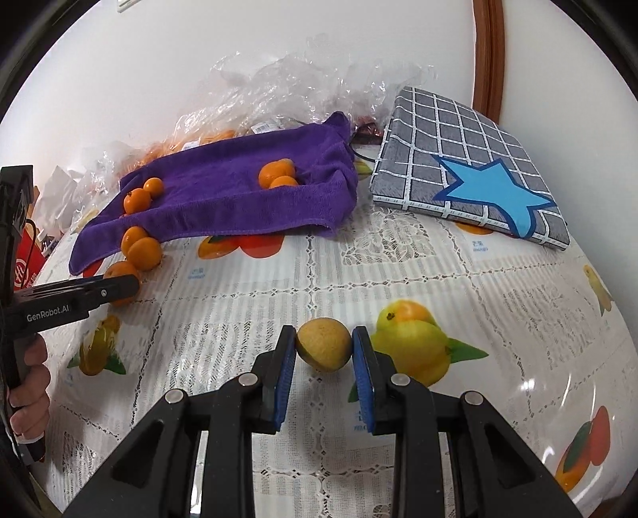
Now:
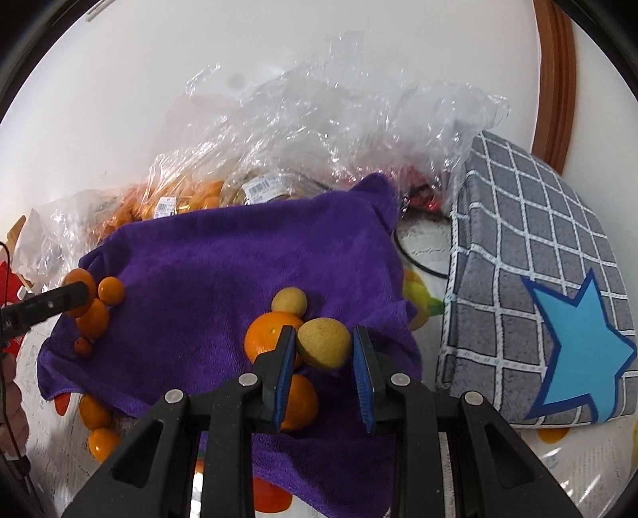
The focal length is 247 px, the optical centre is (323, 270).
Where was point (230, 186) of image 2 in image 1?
[242, 127]
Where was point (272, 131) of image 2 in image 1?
[270, 96]
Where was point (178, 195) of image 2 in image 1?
[202, 137]
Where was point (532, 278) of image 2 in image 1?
[441, 155]
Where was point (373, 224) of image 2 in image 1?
[333, 134]
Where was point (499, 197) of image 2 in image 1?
[418, 119]
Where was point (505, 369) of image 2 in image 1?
[413, 180]
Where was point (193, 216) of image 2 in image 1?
[217, 143]
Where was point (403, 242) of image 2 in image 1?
[356, 150]
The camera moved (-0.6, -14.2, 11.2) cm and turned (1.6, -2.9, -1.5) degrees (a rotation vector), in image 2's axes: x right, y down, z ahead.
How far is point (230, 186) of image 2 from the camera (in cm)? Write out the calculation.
Match in image 1: (242, 127)
Lens distortion: too large to triangulate
Estimated depth: about 27.8 cm
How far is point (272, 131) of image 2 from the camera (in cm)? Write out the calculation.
Match in image 1: (270, 96)
Lens distortion: too large to triangulate
Estimated depth: about 26.7 cm
